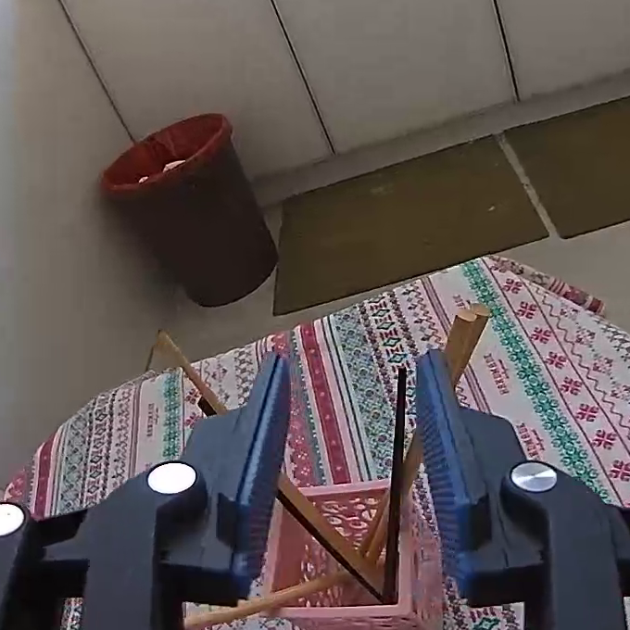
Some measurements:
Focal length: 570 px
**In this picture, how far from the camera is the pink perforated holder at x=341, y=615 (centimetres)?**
Somewhere near 22.4 centimetres.

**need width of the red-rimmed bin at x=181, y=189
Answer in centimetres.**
About 21.6 centimetres, judging by the image.

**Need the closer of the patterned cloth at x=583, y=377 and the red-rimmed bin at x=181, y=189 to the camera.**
Going with the patterned cloth.

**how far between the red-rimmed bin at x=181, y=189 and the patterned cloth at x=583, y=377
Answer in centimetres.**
About 70.9 centimetres.

